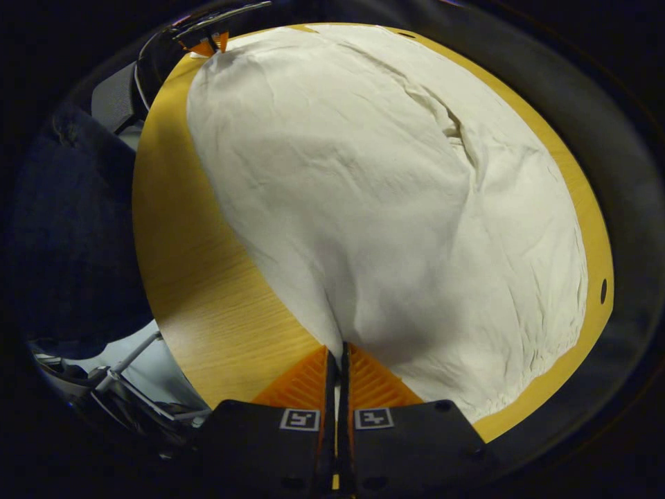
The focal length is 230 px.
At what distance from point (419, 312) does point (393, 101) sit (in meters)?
0.209

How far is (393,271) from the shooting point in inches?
5.31

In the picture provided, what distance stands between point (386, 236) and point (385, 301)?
46 millimetres

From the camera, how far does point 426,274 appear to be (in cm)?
13.4

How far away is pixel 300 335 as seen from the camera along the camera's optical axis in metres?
0.135

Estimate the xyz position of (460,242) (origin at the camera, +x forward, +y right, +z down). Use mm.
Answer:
(138, 91, -6)

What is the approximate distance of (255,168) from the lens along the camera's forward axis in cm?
14.9

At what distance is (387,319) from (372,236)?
0.060 m

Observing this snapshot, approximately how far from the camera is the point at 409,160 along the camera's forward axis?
0.142m

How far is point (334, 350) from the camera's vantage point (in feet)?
0.419

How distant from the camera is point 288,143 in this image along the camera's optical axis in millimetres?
148

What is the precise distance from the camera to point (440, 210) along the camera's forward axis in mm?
140

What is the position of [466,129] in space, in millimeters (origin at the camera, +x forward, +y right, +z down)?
(153, 127, -131)

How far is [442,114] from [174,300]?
0.979 feet

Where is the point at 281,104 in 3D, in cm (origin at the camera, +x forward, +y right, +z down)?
(16.2, -4.8, -15.4)

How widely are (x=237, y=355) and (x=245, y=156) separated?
0.555ft

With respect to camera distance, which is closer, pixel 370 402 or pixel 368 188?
pixel 370 402

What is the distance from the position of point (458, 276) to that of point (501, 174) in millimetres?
124

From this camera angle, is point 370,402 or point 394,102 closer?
point 370,402

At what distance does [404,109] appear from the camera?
0.519 feet
